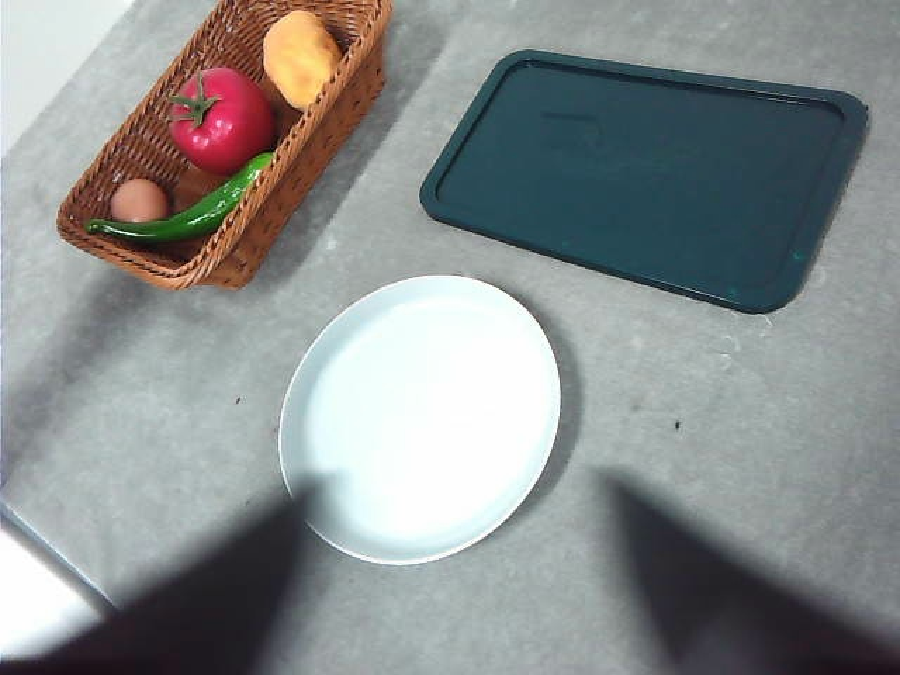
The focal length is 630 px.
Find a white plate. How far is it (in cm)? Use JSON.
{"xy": [423, 414], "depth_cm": 40.6}
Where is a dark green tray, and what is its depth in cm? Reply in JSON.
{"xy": [654, 169], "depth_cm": 43.3}
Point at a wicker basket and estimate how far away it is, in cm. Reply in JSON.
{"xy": [331, 121], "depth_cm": 50.9}
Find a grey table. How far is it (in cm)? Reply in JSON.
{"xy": [731, 423], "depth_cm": 34.9}
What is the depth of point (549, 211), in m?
0.444
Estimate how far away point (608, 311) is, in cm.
40.2
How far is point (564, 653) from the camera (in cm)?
32.7
